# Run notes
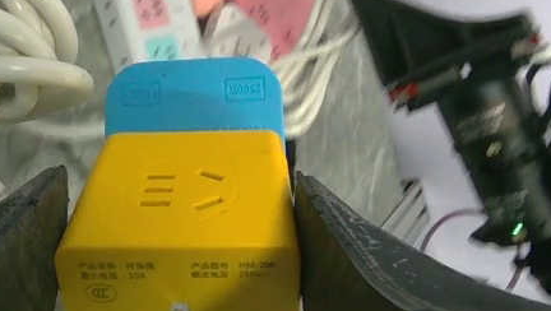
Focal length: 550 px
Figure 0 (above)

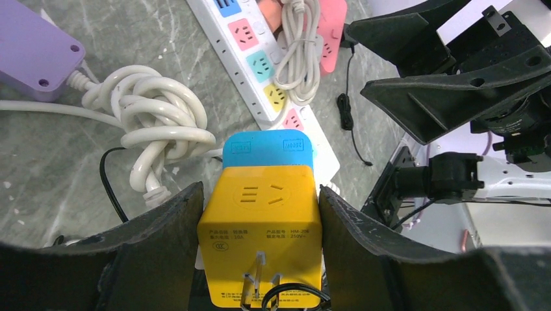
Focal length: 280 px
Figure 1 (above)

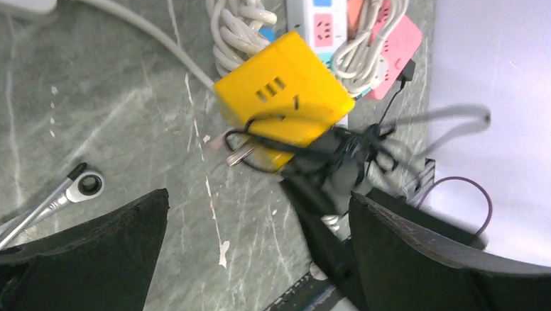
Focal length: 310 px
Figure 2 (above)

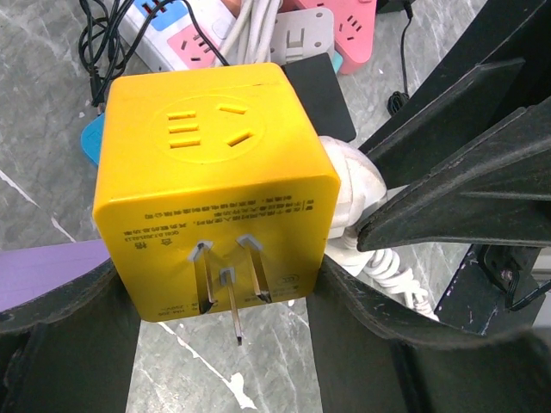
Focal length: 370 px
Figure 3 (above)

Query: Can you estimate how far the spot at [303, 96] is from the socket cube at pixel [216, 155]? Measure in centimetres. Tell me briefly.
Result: roughly 20.3 centimetres
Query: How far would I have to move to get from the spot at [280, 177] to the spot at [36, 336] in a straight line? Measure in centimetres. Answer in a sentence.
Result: They're about 5.9 centimetres apart.
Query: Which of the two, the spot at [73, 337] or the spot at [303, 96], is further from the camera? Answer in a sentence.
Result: It's the spot at [303, 96].
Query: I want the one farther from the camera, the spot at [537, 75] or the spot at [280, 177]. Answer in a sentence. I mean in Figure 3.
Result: The spot at [537, 75] sits farther back.
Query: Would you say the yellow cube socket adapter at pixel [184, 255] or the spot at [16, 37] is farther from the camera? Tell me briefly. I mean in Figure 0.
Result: The spot at [16, 37].
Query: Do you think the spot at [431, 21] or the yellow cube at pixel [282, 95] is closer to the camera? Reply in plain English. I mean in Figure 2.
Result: The yellow cube at pixel [282, 95], by the look of it.
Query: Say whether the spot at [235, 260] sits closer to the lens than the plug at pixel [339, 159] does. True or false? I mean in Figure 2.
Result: false
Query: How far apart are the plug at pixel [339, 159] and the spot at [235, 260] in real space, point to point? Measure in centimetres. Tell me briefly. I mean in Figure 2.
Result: Roughly 23.4 centimetres in a straight line.
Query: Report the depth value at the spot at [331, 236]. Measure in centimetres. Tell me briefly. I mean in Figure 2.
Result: About 20.2 centimetres from the camera.
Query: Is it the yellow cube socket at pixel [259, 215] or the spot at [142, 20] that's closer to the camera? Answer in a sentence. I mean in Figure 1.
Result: Pretty sure it's the yellow cube socket at pixel [259, 215].
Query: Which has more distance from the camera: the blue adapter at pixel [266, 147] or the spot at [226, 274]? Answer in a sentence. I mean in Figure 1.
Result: The blue adapter at pixel [266, 147] is deeper.
